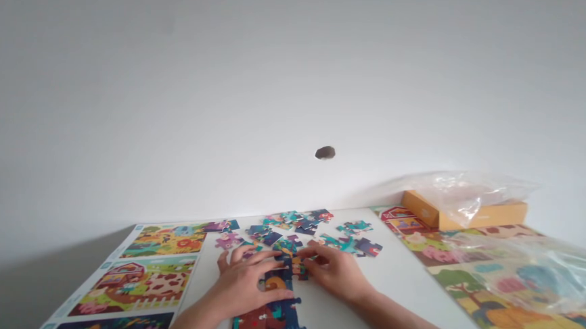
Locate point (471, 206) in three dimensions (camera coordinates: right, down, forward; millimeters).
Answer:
(345, 110, 402)

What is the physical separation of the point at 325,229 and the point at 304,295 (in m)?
0.186

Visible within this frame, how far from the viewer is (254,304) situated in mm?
269

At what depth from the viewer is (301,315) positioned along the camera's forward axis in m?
0.277

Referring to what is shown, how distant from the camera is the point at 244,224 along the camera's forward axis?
0.484 meters

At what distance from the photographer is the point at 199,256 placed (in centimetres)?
38.6

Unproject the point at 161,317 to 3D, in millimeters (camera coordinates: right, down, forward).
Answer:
(-189, 289, 271)

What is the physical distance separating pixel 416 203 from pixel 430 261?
18.2cm

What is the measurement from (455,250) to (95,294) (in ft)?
2.109

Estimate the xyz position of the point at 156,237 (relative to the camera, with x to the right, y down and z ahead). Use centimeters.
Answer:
(-30.3, 21.4, 44.4)

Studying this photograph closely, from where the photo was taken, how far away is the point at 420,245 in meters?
0.414

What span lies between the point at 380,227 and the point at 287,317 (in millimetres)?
302

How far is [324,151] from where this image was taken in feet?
1.540

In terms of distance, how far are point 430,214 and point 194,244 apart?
524 mm

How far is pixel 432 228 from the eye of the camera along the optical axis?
0.461 meters

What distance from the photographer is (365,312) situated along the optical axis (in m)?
0.247

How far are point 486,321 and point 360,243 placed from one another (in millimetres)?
209

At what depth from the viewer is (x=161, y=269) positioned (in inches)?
13.97
